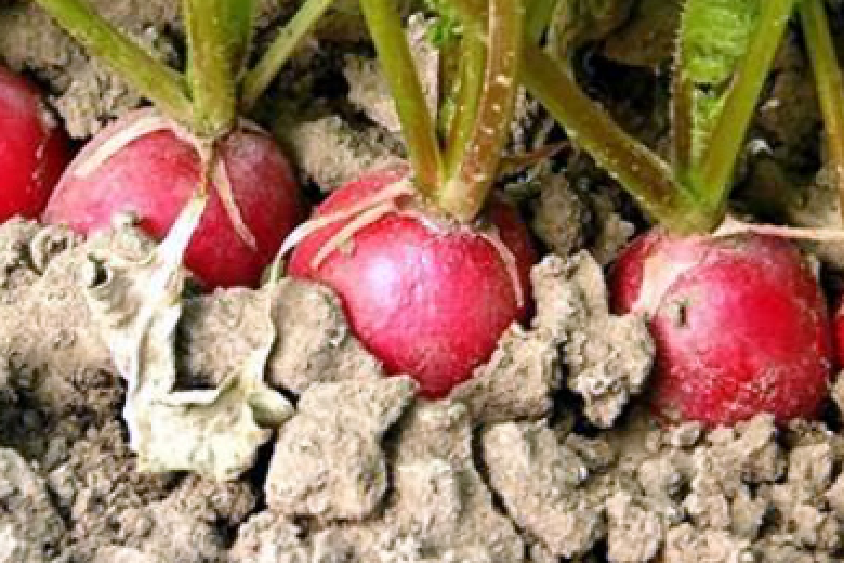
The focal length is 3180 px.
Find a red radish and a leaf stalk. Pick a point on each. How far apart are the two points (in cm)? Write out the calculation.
Red radish: pixel (169, 182), depth ≈ 39.0 cm
Leaf stalk: pixel (771, 27), depth ≈ 36.8 cm
Gap across the image ≈ 7.3 cm
Depth gap = 39.0 − 36.8 = 2.2 cm
Total distance = √(gap across the image² + depth gap²) = √(7.3² + 2.2²) = 7.6 cm
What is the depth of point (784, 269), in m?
0.382
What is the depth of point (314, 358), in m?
0.369
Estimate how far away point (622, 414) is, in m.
0.380
